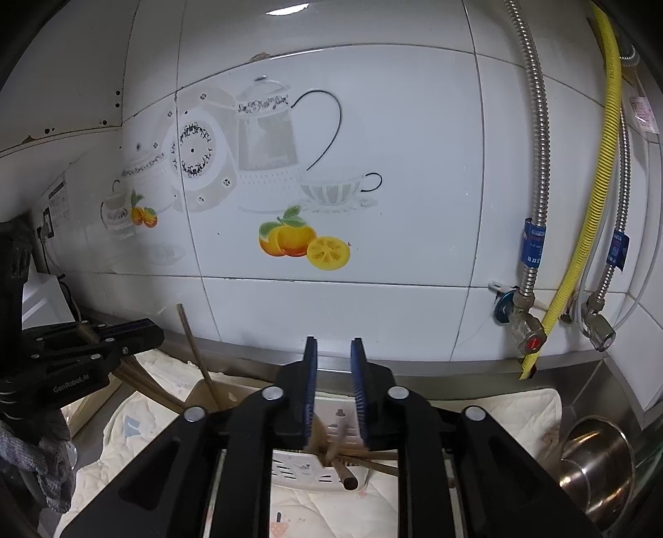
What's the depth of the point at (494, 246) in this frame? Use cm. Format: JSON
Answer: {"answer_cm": 22.3}
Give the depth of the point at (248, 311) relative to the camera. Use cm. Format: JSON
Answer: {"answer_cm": 32.2}
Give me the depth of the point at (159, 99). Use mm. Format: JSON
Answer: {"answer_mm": 205}
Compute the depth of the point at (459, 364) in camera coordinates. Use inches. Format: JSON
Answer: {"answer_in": 11.4}
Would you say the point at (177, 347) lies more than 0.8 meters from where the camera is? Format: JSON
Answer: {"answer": false}
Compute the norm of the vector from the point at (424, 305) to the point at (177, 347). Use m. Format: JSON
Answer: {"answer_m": 0.372}
